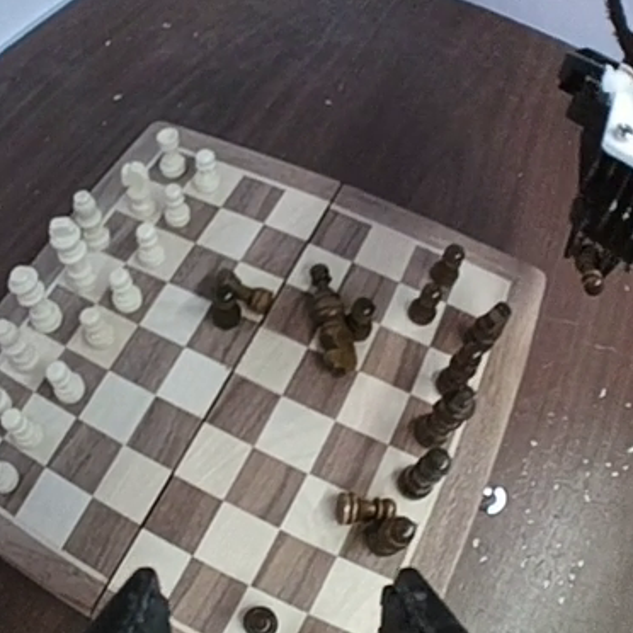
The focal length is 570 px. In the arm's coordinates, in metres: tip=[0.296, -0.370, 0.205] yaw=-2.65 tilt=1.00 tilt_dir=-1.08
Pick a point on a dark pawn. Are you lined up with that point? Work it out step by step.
Dark pawn: at (359, 320)
Spot straight below the gripper: (277, 616)
Gap right in the picture ≈ 0.042 m
Gap up in the picture ≈ 0.143 m
Picture right, in the arm's axes = (cos(yaw), sin(yaw)) = (cos(-2.65), sin(-2.65)) = (-0.882, -0.472)
Picture up, in the arm's axes = (-sin(yaw), cos(yaw)) = (0.472, -0.882)
Move = gap right × picture right + gap up × picture up = 0.042 × (-0.882, -0.472) + 0.143 × (0.472, -0.882) = (0.030, -0.146) m
Goal = tip + move = (0.296, -0.370) + (0.030, -0.146) = (0.326, -0.516) m
Distance to move = √(0.030² + (-0.146)²) = 0.149 m
Lined up (within 0.02 m)? 0.149 ≥ 0.02, so no
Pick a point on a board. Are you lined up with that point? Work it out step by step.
Board: at (211, 444)
Spot straight below the gripper: (277, 616)
Gap right in the picture ≈ -0.033 m
Gap up in the picture ≈ 0.083 m
Picture right, in the arm's axes = (cos(yaw), sin(yaw)) = (cos(-2.65), sin(-2.65)) = (-0.882, -0.472)
Picture up, in the arm's axes = (-sin(yaw), cos(yaw)) = (0.472, -0.882)
Move = gap right × picture right + gap up × picture up = -0.033 × (-0.882, -0.472) + 0.083 × (0.472, -0.882) = (0.068, -0.058) m
Goal = tip + move = (0.296, -0.370) + (0.068, -0.058) = (0.364, -0.428) m
Distance to move = √(0.068² + (-0.058)²) = 0.089 m
Lined up (within 0.02 m)? 0.089 ≥ 0.02, so no
